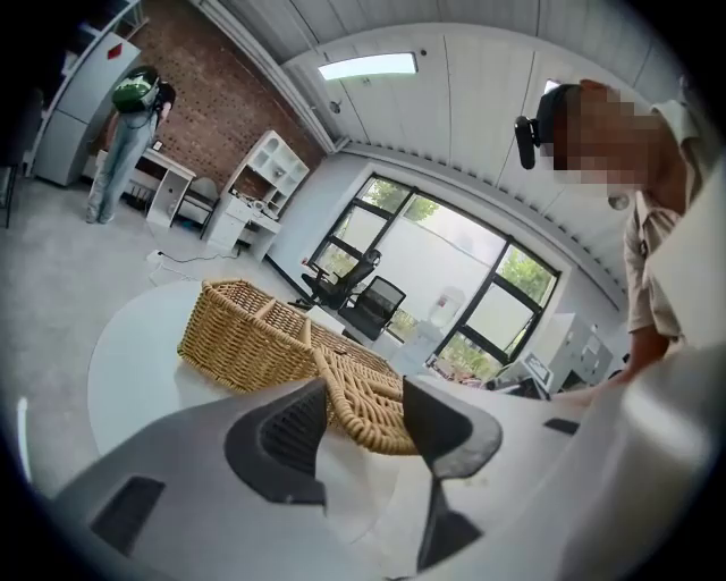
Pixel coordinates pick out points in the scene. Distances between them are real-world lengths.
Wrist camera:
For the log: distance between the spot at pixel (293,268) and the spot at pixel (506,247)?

10.9ft.

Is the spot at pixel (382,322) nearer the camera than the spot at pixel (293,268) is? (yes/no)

Yes.

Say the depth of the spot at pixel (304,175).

8.9ft.

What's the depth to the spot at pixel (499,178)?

5.3ft.

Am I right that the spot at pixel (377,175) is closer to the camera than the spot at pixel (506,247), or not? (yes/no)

No.

